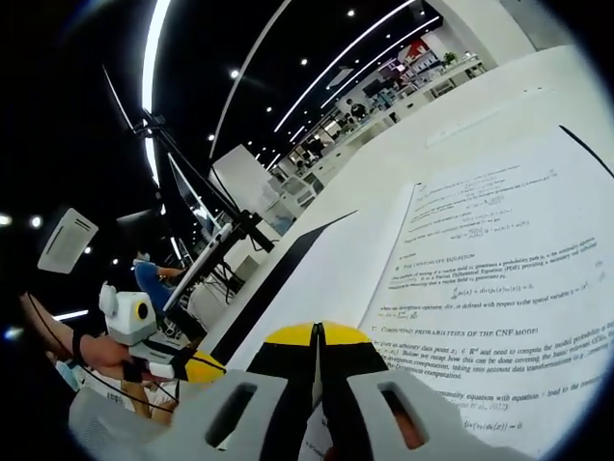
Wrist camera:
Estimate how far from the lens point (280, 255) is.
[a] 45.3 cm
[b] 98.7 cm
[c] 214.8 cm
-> a
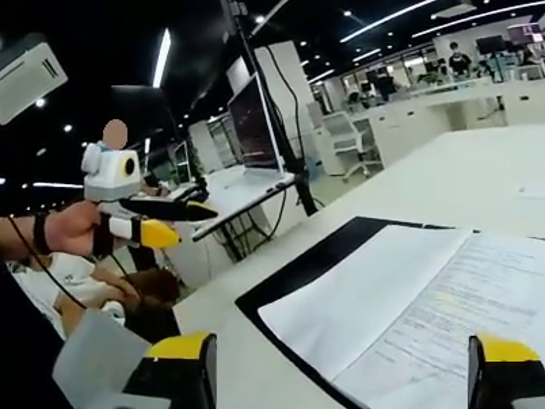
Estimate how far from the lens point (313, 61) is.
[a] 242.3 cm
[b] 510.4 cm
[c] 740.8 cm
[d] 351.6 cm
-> b
